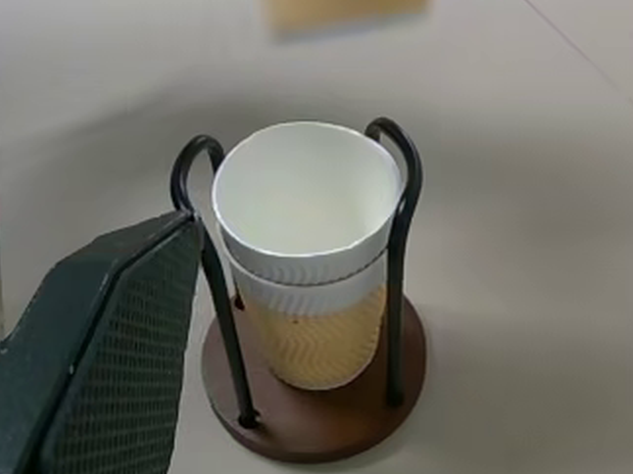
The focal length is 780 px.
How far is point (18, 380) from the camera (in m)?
0.064
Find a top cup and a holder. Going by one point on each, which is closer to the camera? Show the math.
Top cup: pixel (306, 192), depth ≈ 30.0 cm
Holder: pixel (296, 424), depth ≈ 33.2 cm
Comparison: 30.0 < 33.2
Answer: top cup
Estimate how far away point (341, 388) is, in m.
0.345
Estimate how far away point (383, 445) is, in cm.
33.3
